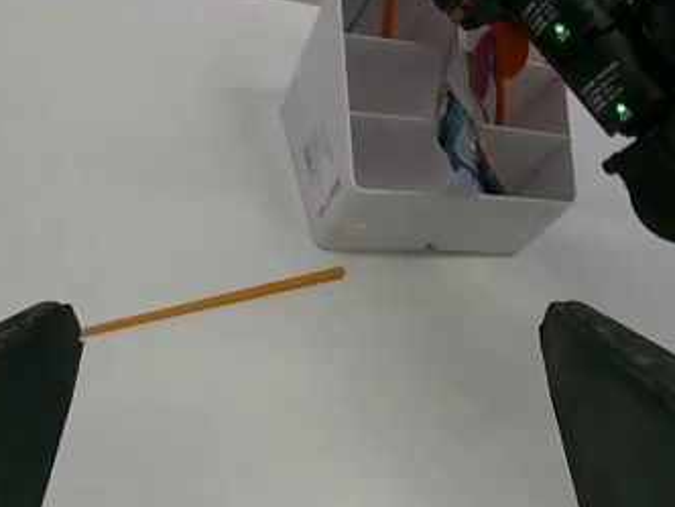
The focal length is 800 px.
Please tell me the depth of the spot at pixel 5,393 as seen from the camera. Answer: 12.0 centimetres.
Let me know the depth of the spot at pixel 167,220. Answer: 51.8 centimetres.
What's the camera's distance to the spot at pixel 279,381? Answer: 48.4 centimetres.
